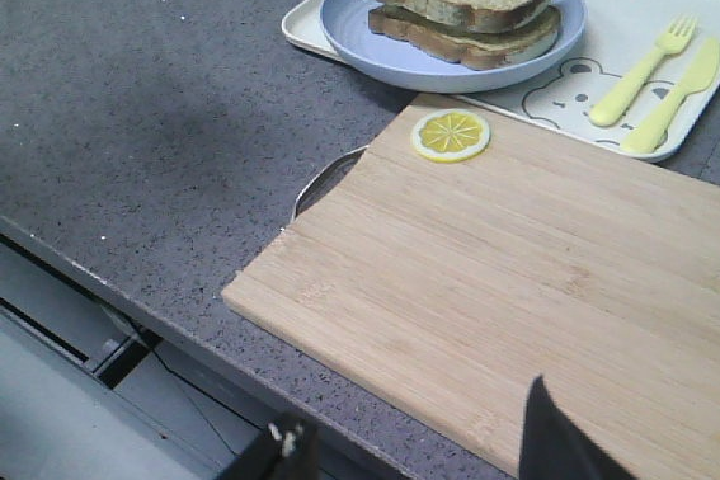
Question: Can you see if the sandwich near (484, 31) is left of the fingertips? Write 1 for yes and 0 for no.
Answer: 0

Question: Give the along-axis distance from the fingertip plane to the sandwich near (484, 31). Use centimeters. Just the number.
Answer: 43

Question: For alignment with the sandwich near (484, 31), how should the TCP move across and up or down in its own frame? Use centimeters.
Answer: right: 6, up: 8

